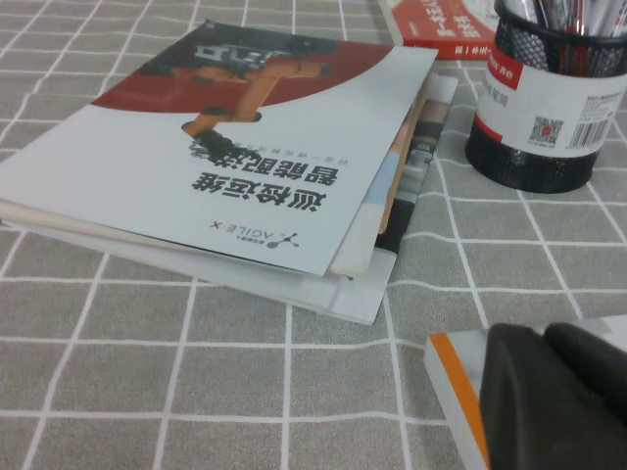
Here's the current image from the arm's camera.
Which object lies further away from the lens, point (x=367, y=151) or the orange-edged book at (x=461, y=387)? point (x=367, y=151)
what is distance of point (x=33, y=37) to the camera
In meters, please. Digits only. 0.536
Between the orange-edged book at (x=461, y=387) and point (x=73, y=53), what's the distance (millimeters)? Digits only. 437
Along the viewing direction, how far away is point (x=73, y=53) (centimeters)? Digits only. 51.2
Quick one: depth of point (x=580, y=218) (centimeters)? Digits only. 35.8
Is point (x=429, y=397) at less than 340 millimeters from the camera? yes
